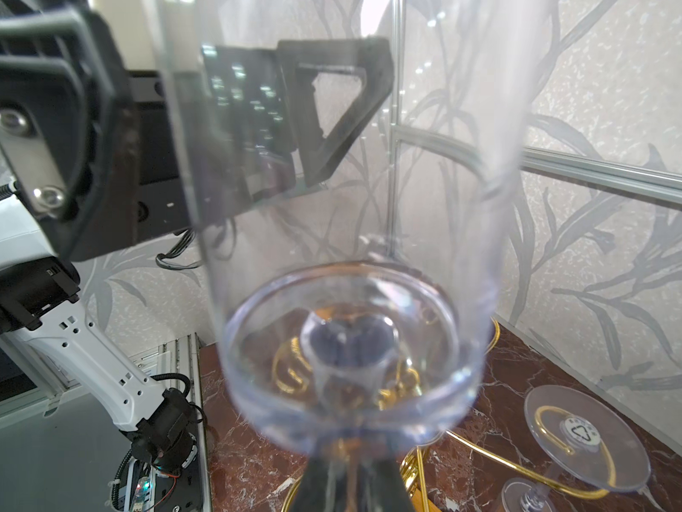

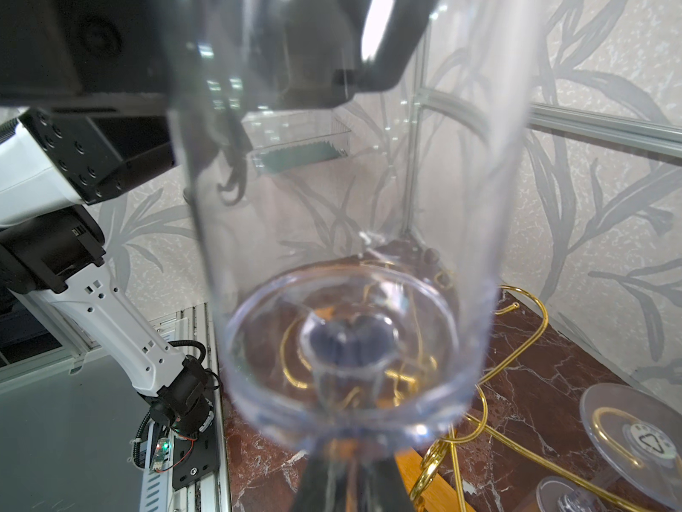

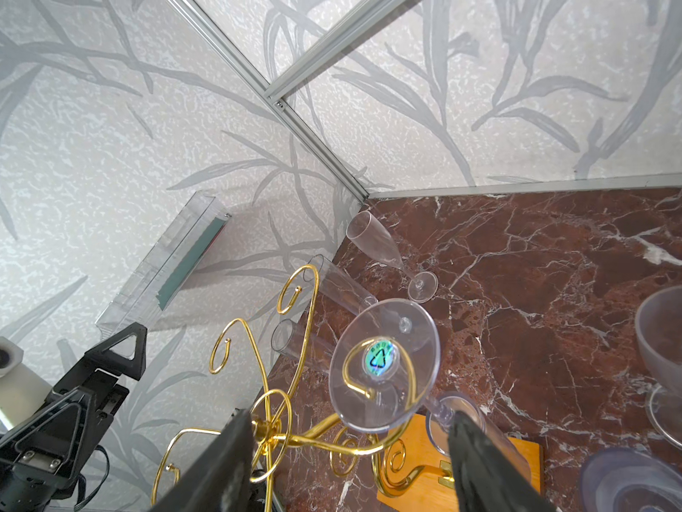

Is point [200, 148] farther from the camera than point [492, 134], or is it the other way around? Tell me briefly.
Point [200, 148], by depth.
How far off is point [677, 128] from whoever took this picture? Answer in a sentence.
It's roughly 36.5cm from the lens.
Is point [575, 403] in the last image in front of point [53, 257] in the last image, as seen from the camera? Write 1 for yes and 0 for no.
1
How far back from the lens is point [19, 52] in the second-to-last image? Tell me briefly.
Estimated at 5.2cm.
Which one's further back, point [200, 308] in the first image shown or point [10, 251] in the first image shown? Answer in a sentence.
I think point [200, 308] in the first image shown.
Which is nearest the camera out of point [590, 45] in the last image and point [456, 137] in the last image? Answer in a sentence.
Point [590, 45] in the last image sits closer.
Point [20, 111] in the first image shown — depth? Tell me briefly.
About 8.4cm.
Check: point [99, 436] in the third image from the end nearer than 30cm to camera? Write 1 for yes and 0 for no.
0
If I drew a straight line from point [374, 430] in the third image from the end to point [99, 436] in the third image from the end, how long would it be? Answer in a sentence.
That's roughly 77.1cm.
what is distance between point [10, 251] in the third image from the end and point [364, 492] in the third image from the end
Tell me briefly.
Around 36.8cm.
